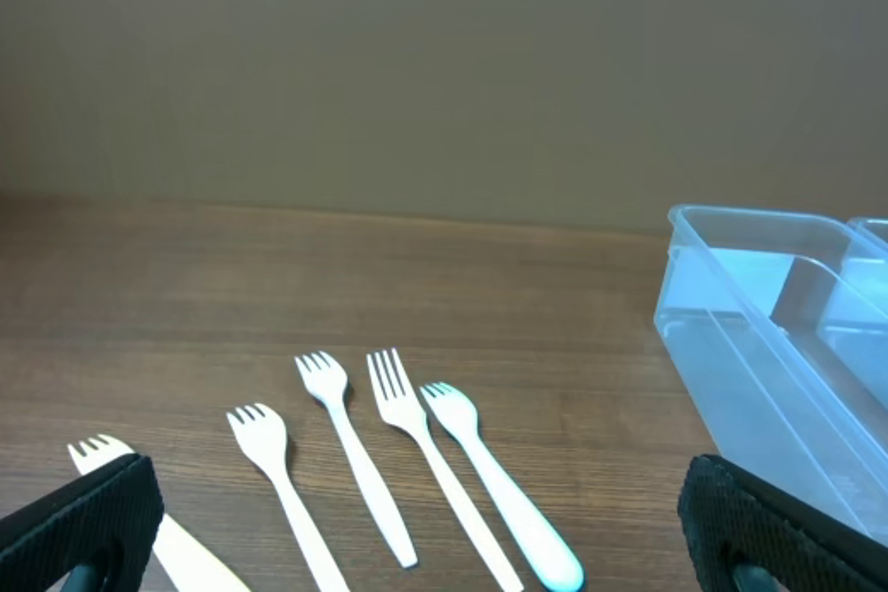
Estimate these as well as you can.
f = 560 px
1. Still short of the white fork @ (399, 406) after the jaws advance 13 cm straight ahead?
Yes
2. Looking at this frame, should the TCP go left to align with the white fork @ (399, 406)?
Yes
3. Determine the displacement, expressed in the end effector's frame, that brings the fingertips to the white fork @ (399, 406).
Left 1.6 cm, down 15.2 cm, forward 21.3 cm
